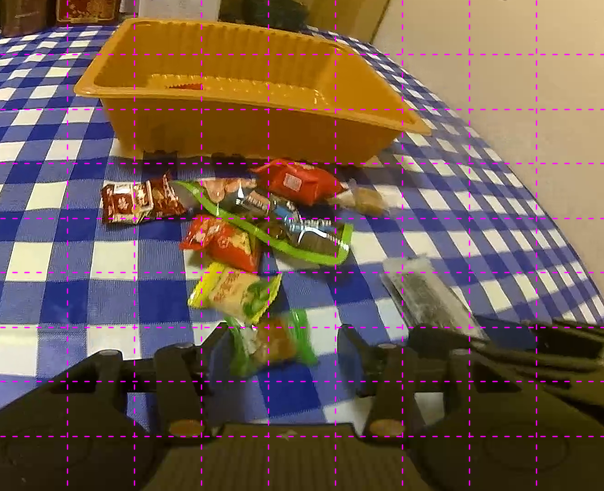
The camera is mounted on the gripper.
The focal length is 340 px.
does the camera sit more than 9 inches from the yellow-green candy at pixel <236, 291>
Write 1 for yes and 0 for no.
0
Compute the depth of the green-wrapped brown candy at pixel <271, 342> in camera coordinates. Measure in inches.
6.2
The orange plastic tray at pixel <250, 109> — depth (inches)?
8.4
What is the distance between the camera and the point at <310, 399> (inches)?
6.1
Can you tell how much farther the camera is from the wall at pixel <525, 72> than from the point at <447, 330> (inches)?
9.3
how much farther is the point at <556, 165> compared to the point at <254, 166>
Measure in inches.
4.9
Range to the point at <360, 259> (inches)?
9.0
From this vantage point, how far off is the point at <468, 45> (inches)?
19.2
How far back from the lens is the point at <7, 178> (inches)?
6.9
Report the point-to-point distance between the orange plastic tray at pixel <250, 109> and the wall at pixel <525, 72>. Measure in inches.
18.3
